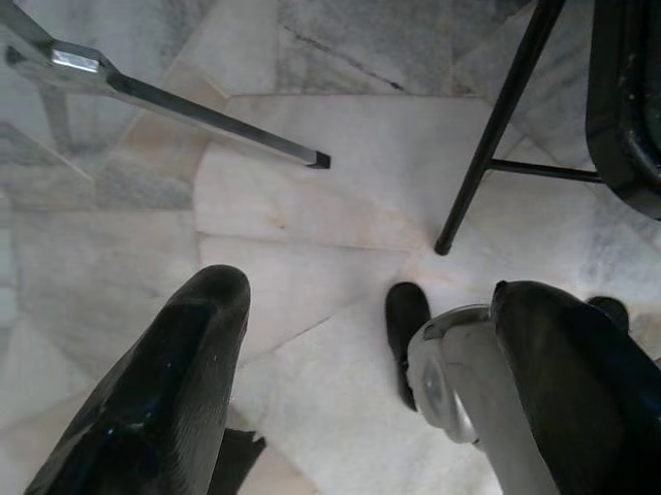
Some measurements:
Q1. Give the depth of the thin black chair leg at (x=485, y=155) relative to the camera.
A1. 48.6 cm

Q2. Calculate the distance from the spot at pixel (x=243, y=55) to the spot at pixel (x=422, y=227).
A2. 41.2 cm

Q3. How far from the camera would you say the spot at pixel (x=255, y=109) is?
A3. 69.3 cm

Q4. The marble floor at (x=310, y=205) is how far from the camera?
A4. 68.1 cm

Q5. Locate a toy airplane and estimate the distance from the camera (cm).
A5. No toy airplane in view, so I can't say.

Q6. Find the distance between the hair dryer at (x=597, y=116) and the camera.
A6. I'd need a view that shows the hair dryer, and this one doesn't.

